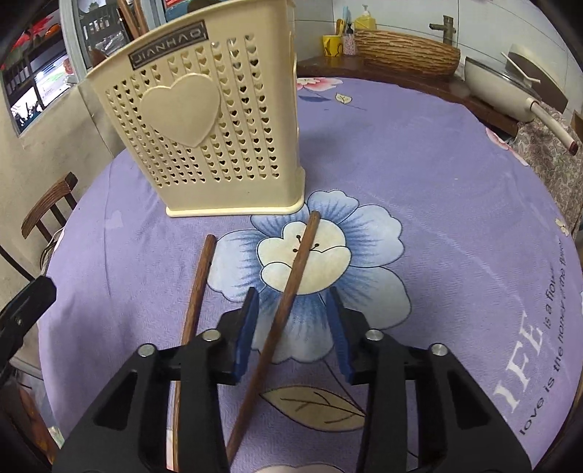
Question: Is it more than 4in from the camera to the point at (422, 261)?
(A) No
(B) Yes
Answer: B

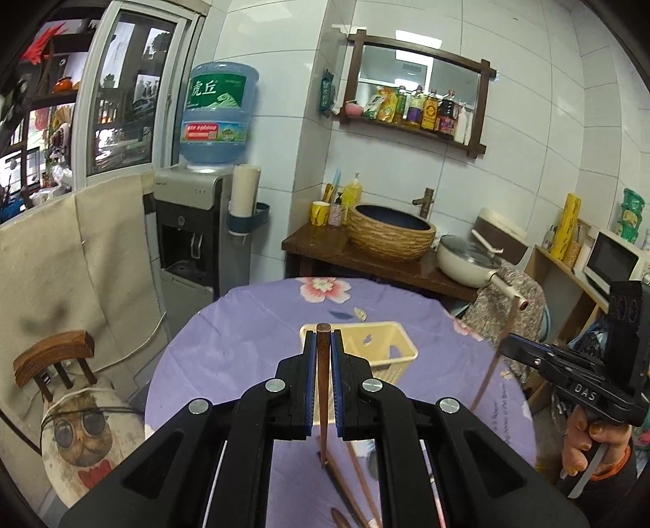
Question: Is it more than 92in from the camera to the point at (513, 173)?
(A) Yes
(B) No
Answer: B

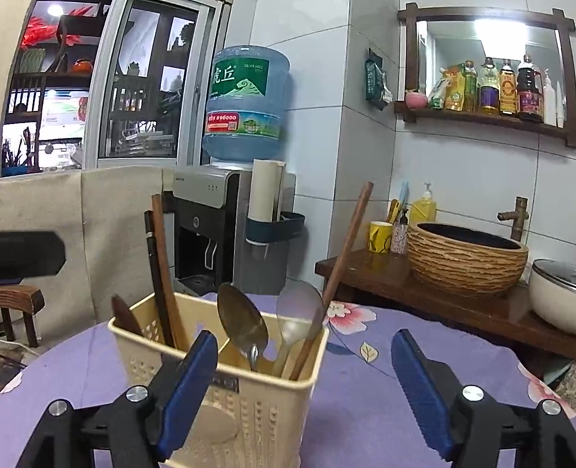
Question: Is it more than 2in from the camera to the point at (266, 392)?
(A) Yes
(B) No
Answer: A

